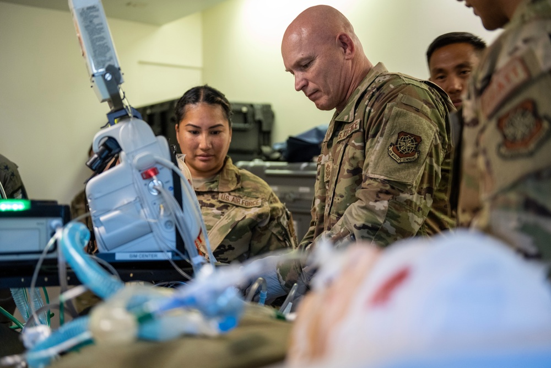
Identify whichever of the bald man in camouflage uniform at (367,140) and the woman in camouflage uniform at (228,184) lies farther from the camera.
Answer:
woman in camouflage uniform
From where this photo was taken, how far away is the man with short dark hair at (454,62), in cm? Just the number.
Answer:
251.0
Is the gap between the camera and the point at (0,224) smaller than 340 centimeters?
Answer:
Yes.
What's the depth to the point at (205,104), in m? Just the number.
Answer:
2.594
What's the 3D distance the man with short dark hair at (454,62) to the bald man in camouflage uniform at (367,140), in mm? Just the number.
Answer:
709
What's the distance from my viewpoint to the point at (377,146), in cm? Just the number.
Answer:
186.2
